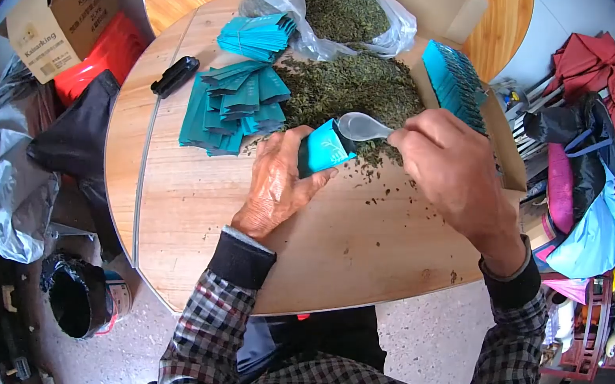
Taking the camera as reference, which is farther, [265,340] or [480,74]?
[480,74]

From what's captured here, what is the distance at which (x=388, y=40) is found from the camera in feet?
1.601

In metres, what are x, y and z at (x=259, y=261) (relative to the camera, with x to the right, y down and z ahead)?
(-0.063, 0.090, 0.303)

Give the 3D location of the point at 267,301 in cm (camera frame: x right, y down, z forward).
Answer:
(-6.1, 16.5, 33.8)

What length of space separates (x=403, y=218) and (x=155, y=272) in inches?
17.13

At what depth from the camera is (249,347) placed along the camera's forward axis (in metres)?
0.405

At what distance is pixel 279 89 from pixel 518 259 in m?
0.424

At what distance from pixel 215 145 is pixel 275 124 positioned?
0.334ft

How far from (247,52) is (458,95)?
1.395ft

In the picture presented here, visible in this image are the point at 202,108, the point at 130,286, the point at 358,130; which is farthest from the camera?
the point at 130,286

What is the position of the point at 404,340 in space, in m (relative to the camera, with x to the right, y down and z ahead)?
(0.527, 0.789, 1.048)

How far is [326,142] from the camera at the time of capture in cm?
29.8

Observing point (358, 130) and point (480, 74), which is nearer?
point (358, 130)

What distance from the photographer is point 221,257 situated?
294 mm

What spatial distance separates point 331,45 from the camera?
398 millimetres

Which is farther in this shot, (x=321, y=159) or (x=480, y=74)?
(x=480, y=74)

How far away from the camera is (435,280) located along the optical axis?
391mm

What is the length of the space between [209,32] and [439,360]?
1.826 m

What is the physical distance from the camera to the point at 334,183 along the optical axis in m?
0.404

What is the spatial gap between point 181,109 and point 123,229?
25.2 cm

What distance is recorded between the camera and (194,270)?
1.069ft

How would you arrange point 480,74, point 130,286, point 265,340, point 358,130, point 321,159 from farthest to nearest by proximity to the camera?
point 130,286
point 480,74
point 265,340
point 321,159
point 358,130

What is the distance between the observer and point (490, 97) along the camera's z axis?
0.518 metres
